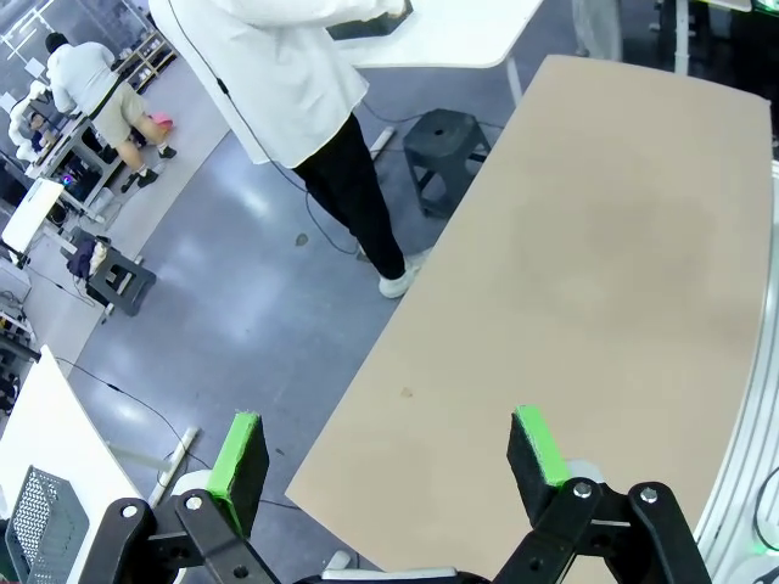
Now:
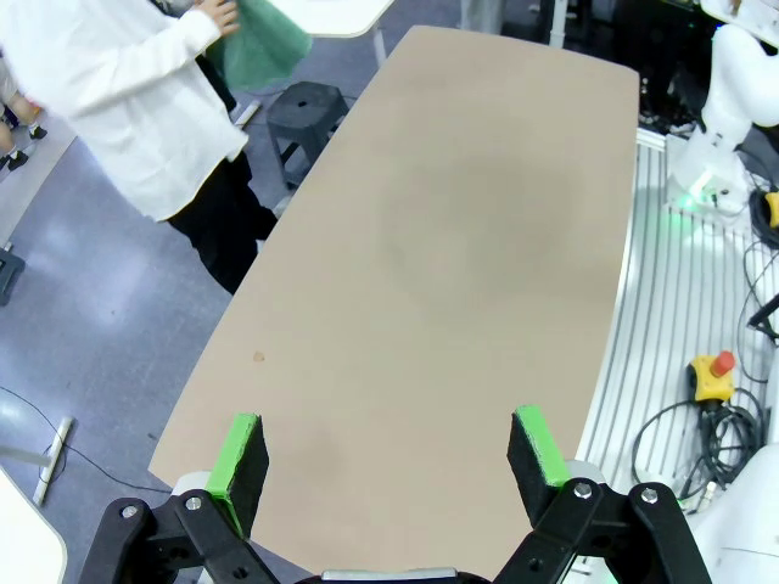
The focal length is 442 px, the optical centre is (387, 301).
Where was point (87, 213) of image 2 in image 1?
[221, 232]
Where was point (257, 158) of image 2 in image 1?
[393, 184]
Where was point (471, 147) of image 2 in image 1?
[617, 185]
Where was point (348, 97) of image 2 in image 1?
[483, 124]
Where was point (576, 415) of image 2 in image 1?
[711, 465]
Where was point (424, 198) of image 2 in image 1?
[573, 239]
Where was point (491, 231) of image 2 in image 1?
[639, 274]
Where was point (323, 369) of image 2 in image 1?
[471, 409]
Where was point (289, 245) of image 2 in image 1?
[439, 282]
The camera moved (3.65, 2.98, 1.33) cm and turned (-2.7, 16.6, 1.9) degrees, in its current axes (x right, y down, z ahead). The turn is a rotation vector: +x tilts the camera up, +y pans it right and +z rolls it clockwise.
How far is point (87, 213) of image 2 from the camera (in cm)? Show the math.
Same point in image 1: (221, 232)
Lens distortion: too large to triangulate
Depth by eye: about 224.9 cm
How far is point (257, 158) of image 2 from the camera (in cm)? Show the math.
Same point in image 1: (393, 184)
Lens distortion: too large to triangulate
Depth by eye: about 213.4 cm
